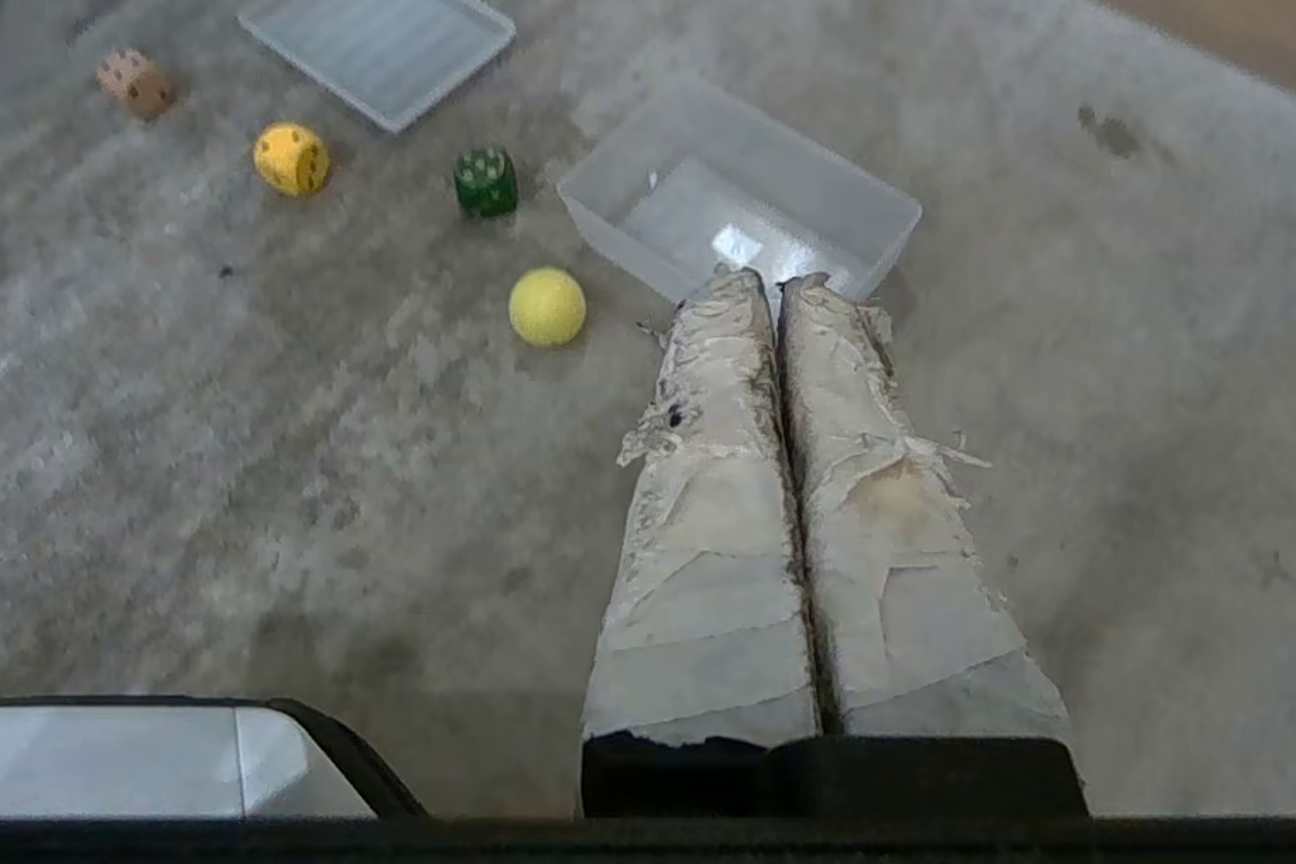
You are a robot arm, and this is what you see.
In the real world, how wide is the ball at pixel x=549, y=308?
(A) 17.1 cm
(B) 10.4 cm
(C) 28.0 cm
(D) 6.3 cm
(D)
